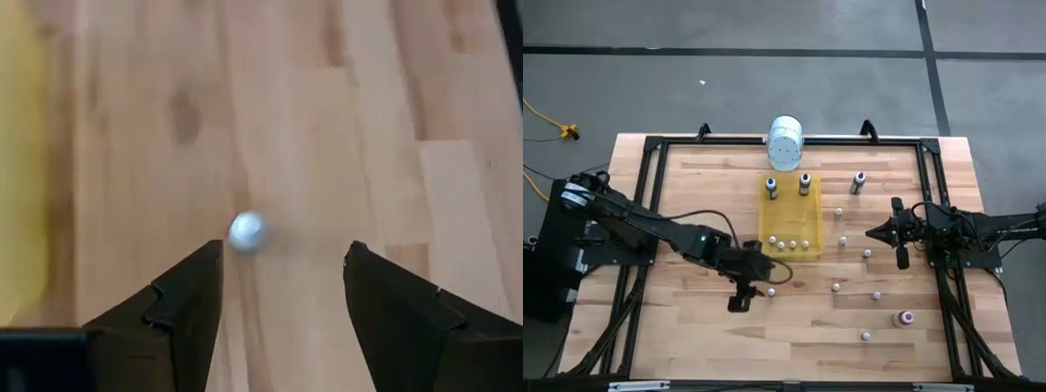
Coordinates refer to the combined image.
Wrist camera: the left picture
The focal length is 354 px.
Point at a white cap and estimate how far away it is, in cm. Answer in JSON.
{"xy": [246, 230], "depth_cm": 17.9}
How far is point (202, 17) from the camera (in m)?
0.247
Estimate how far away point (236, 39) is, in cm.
25.0
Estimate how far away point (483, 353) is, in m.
0.050
